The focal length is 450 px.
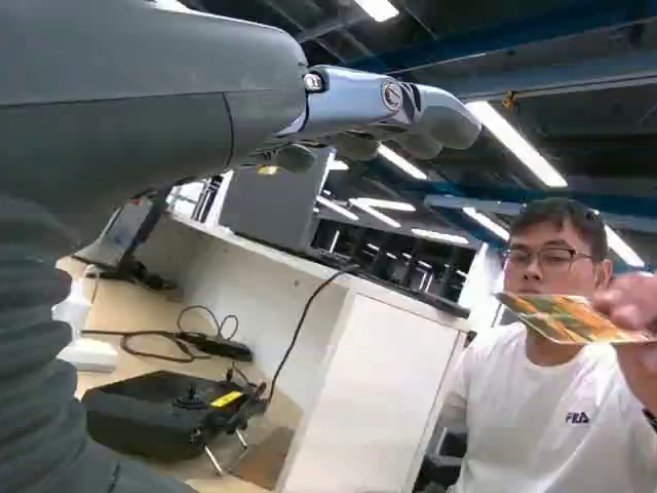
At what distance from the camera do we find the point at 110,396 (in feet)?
1.51

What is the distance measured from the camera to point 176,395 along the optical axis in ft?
1.63

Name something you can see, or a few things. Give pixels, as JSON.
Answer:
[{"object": "card", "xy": [570, 315]}]

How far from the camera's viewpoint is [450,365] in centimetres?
57.5

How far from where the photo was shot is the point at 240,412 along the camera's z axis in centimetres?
50.7
